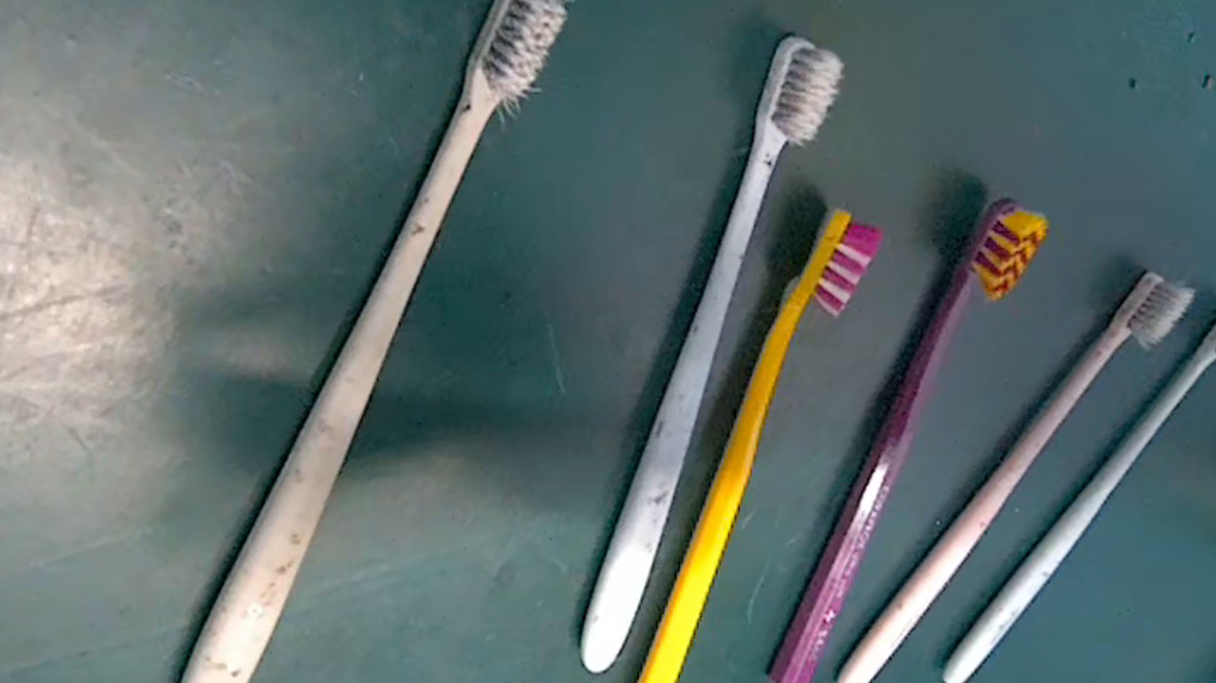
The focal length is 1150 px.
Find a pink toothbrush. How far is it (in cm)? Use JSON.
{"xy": [1011, 230], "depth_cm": 33.4}
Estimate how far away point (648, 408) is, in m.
0.312
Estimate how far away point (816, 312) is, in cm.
33.0
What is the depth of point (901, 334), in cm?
35.5
